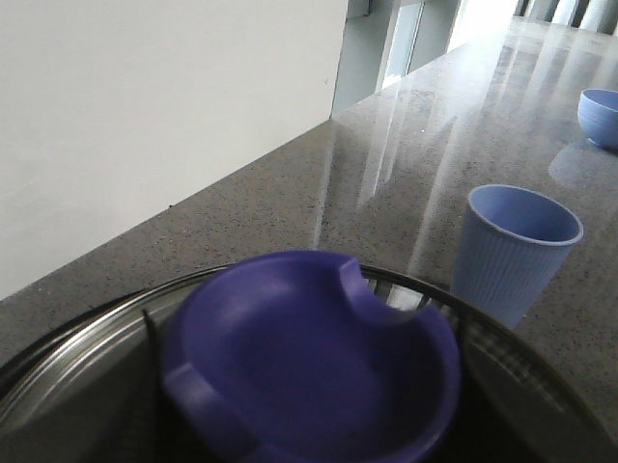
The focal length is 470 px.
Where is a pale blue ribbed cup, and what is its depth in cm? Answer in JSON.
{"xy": [518, 256], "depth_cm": 33.8}
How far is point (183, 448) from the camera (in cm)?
9.0
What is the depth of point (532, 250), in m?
0.333
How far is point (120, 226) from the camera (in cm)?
44.3
